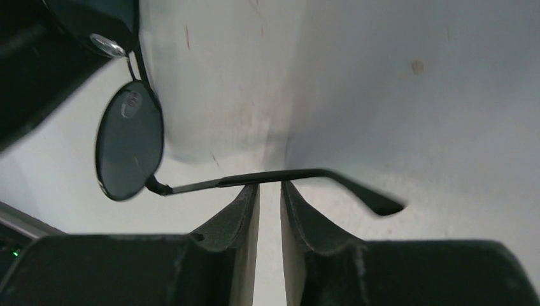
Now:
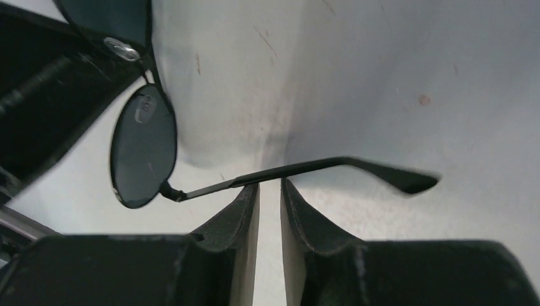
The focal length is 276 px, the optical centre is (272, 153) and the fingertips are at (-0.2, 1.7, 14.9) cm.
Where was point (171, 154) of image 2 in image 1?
[158, 150]
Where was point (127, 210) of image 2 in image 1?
[112, 203]
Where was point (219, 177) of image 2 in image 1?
[207, 174]
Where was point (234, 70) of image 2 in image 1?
[226, 63]
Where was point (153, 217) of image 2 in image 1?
[138, 211]
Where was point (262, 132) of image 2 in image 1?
[255, 128]
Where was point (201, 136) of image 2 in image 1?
[189, 131]
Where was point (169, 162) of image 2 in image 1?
[155, 158]
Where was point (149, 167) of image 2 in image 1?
[135, 162]
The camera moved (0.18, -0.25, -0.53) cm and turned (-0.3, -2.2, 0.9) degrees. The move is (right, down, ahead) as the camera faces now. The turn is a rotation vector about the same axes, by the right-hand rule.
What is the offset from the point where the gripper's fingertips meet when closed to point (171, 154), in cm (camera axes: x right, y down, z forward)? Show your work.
Match in image 1: (158, 150)
Lens distortion: small
Corrected for the turn = (158, 150) rotated by (0.3, 2.2, -0.9) degrees = (170, 150)
Disparity in y = 150 − 154 = -4 px, too small to triangulate
Estimated depth ≈ 16.7 cm
Right of the camera = (x − centre x) × depth / focal length = (171 − 272) × 16.7 / 276 = -6.1 cm
Down from the camera = (y − centre y) × depth / focal length = (154 − 153) × 16.7 / 276 = 0.1 cm
From the fingertips = (right, down, depth) − fingertips = (-6.1, 0.1, 16.7) − (-0.2, 1.7, 14.9) = (-5.9, -1.6, 1.8) cm
Would closing now pinch that exact spot? no
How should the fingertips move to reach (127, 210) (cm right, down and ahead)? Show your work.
Match in image 1: (112, 203)
Lens distortion: small
Corrected for the turn = (112, 203) rotated by (0.3, 2.2, -0.9) degrees = (127, 203)
Disparity in y = 203 − 210 = -7 px, too small to triangulate
Estimated depth ≈ 23.1 cm
Right of the camera ≈ -12.3 cm
Down from the camera ≈ 4.9 cm
From the fingertips = (right, down, depth) − fingertips = (-12.3, 4.9, 23.1) − (-0.2, 1.7, 14.9) = (-12.1, 3.2, 8.2) cm
Would closing now pinch that exact spot? no
